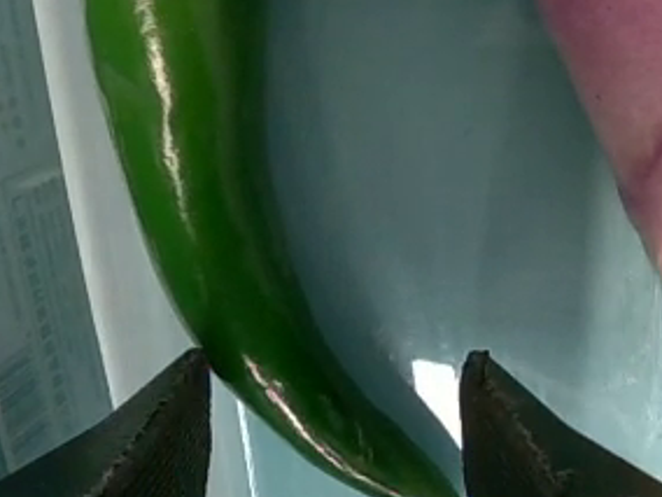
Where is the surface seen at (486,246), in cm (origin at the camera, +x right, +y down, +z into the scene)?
(2.5, 0.0, 14.9)

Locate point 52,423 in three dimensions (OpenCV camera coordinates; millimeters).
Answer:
(-42, 27, 137)

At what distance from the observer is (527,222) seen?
14.7 cm

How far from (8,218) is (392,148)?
0.060m

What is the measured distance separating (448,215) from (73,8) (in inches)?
2.79

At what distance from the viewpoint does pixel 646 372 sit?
0.489ft

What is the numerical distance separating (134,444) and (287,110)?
0.068 m

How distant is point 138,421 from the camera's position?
108 millimetres

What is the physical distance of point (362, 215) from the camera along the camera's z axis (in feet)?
0.502

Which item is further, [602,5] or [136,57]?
[136,57]

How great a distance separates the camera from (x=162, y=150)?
0.130 m

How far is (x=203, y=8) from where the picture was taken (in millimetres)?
124

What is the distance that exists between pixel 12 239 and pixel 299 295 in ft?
0.148

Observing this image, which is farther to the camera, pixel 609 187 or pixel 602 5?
pixel 609 187

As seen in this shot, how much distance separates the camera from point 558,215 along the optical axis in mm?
145

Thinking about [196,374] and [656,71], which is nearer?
[656,71]

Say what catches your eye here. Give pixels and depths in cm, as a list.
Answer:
- green pepper (189,99): 12.8 cm

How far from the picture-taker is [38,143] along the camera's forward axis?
13.2 cm
